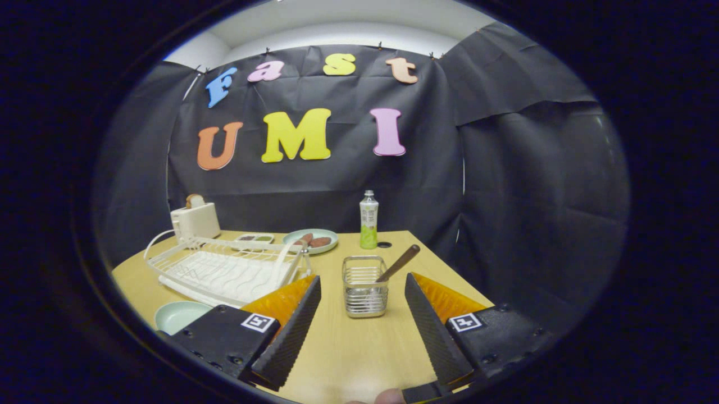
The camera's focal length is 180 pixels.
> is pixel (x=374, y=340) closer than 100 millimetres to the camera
no
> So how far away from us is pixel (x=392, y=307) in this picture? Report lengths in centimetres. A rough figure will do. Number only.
28
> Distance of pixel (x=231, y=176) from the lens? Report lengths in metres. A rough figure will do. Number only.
0.73
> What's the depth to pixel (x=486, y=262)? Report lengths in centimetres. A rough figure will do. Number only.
70
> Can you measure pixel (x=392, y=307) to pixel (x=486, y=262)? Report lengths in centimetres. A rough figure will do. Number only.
70
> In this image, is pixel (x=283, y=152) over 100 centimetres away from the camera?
no
